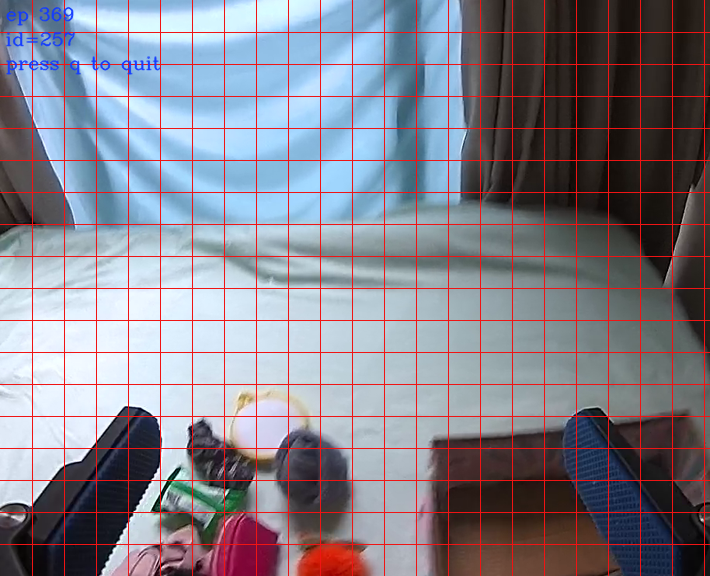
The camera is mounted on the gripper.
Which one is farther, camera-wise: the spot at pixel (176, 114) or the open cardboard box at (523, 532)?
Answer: Of the spot at pixel (176, 114) and the open cardboard box at (523, 532), the camera is farther from the spot at pixel (176, 114).
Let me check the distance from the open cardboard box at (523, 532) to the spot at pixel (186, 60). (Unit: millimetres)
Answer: A straight line from the open cardboard box at (523, 532) to the spot at pixel (186, 60) would be 1162 mm long.
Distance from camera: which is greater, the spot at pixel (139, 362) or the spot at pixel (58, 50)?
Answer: Of the spot at pixel (139, 362) and the spot at pixel (58, 50), the one sitting further away is the spot at pixel (58, 50).
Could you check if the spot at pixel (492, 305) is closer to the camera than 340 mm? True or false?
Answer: False.
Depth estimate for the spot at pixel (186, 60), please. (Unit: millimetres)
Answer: From the viewpoint of this photo, the spot at pixel (186, 60) is 1022 mm away.
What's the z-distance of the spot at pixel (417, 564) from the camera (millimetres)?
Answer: The camera is separated from the spot at pixel (417, 564) by 455 mm.
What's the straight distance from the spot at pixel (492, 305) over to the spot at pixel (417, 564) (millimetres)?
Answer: Between the spot at pixel (492, 305) and the spot at pixel (417, 564), the distance is 438 mm.
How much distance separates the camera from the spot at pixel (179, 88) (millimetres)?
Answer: The camera is separated from the spot at pixel (179, 88) by 1068 mm.
